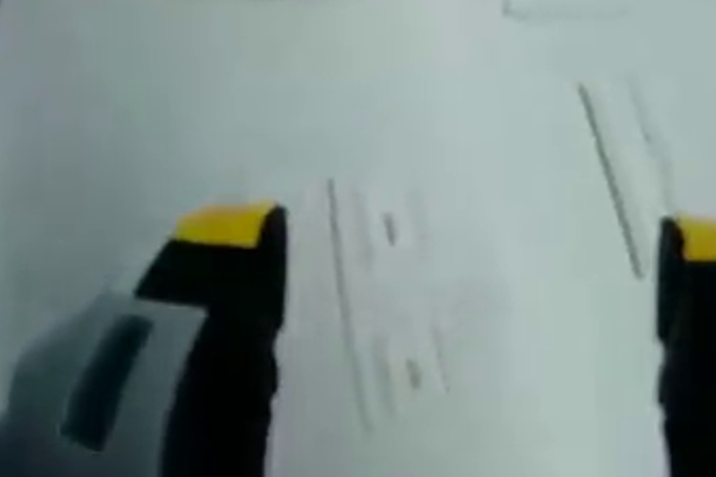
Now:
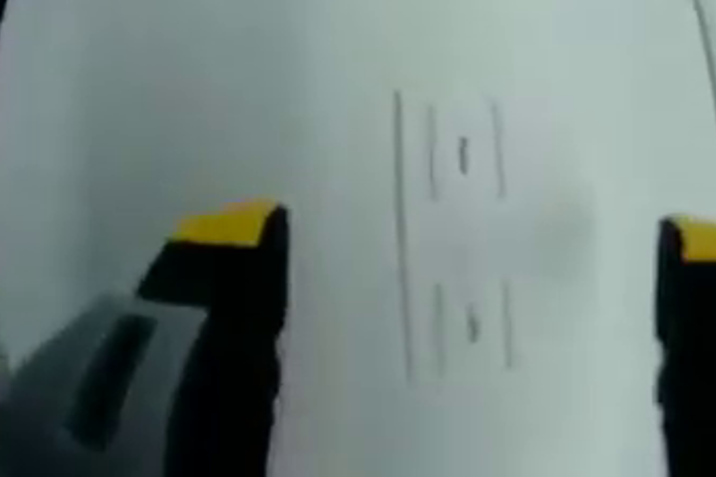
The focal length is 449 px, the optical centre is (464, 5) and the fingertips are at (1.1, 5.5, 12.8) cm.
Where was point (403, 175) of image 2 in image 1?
[340, 245]
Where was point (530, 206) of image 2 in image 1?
[454, 268]
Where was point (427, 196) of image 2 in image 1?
[362, 263]
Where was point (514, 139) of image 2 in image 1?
[434, 215]
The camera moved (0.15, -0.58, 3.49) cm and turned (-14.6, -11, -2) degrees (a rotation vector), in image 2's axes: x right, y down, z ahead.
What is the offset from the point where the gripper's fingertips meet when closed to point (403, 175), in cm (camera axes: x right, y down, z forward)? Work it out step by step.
In image 1: (340, 245)
Lens distortion: too large to triangulate
Depth: about 13.8 cm
Right of the camera: about -2.0 cm
Down from the camera: about 5.5 cm
Offset = (right, down, depth) - fingertips = (-2.0, 5.5, 13.8) - (1.1, 5.5, 12.8) = (-3.1, 0.0, 1.0) cm
Between the fingers? maybe
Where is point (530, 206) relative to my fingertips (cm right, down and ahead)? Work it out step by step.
In image 1: (454, 268)
Lens distortion: too large to triangulate
Depth: about 13.8 cm
Right of the camera: about 2.2 cm
Down from the camera: about 6.7 cm
Offset = (right, down, depth) - fingertips = (2.2, 6.7, 13.8) - (1.1, 5.5, 12.8) = (1.1, 1.2, 1.0) cm
Between the fingers? maybe
